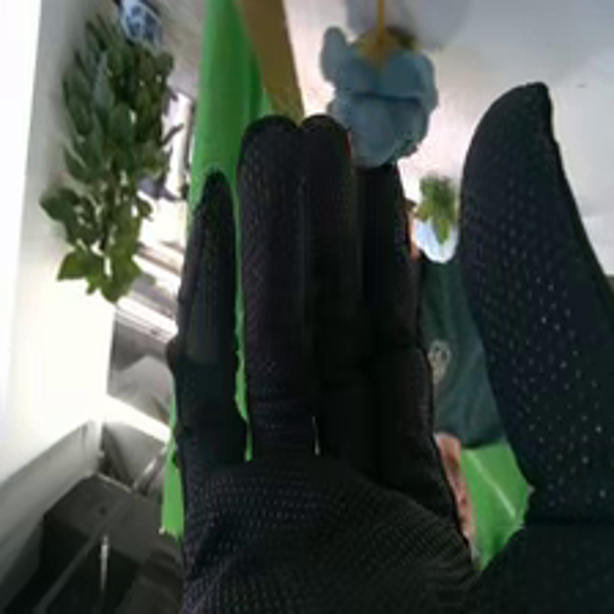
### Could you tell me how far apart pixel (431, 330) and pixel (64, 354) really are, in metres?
Straight line: 2.722 metres.

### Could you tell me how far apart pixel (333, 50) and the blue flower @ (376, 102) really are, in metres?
Straight line: 0.021 metres.

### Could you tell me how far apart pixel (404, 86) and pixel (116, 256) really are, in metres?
Straight line: 2.649 metres.

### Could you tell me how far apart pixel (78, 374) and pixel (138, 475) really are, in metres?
Straight line: 0.946 metres.

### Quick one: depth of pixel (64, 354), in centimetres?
Pixel (64, 354) sits about 238.0 centimetres away.

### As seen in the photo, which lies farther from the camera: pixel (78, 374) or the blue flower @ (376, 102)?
Pixel (78, 374), by depth.

